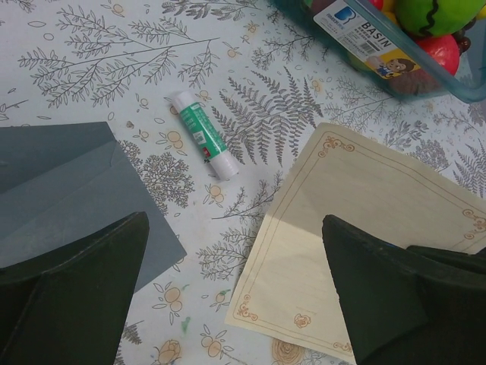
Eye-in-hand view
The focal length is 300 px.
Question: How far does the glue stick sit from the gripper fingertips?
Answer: 4.7 inches

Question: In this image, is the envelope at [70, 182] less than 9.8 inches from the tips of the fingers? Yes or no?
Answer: Yes

